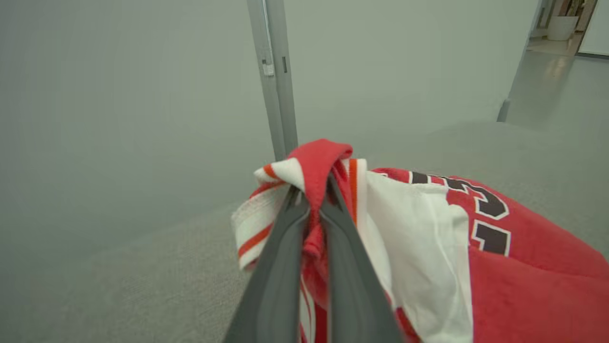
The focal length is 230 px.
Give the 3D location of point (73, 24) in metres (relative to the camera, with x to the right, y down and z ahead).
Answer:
(-0.369, -0.221, 0.345)

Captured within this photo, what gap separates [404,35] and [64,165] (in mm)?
831

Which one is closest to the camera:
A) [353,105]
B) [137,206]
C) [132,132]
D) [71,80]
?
[71,80]

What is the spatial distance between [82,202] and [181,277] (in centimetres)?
42.1

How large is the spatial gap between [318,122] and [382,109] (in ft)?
0.716

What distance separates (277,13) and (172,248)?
468mm

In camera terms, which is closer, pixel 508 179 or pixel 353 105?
pixel 508 179

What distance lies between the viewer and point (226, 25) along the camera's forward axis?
438 millimetres

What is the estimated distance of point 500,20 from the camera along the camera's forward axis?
0.748 meters

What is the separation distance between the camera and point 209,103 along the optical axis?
0.486 meters

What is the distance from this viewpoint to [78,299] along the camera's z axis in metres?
0.204

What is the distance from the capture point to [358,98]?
2.126ft

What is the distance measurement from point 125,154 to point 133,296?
35.6 cm

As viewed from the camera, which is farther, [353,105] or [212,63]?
[353,105]

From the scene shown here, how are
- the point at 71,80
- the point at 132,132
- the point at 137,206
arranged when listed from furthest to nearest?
the point at 137,206 → the point at 132,132 → the point at 71,80

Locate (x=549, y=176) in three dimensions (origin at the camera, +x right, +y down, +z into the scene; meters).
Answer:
(0.349, 0.018, 0.316)

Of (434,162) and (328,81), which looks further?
(328,81)

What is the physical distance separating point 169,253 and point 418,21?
0.762m

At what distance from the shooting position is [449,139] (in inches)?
17.57

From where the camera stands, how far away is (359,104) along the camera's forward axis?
0.658 m

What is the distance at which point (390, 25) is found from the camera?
1.937 ft

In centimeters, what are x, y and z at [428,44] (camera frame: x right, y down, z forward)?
(36.0, -34.9, 66.6)

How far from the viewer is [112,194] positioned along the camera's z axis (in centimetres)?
48.0
